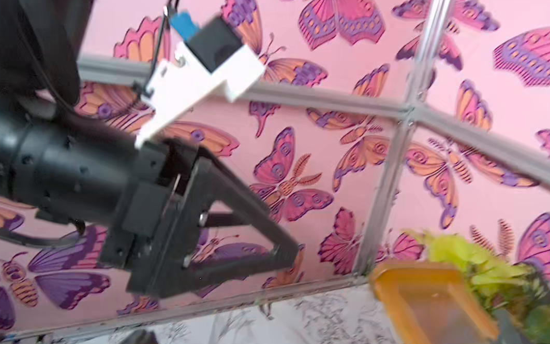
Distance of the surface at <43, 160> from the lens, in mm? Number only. 198
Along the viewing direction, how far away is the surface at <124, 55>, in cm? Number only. 53
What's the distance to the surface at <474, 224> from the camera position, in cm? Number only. 62
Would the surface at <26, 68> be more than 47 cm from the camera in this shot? No
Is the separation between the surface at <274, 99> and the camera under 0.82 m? Yes
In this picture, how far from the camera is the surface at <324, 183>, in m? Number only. 0.76
